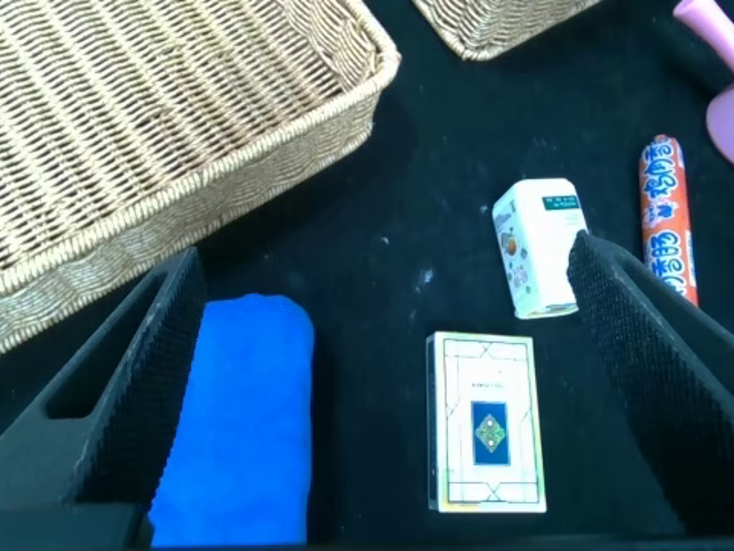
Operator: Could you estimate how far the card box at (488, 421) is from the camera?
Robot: 27.4 centimeters
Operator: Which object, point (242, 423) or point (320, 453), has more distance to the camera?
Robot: Point (320, 453)
